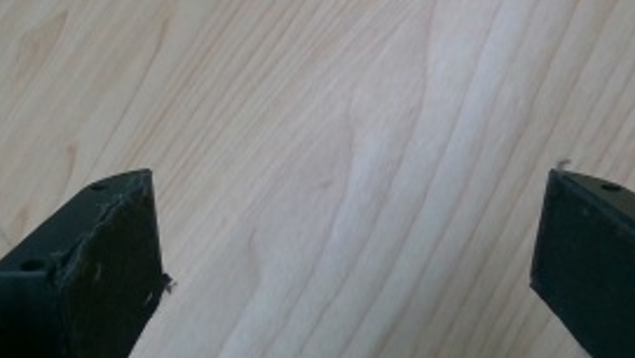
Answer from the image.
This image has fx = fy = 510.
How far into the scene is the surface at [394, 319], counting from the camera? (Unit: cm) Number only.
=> 14.6
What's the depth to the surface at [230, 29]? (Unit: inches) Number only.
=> 8.1
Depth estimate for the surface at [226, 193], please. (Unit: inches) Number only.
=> 7.1
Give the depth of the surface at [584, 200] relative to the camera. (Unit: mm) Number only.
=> 87
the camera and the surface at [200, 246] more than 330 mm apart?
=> Nope.
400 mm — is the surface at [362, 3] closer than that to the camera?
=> Yep.
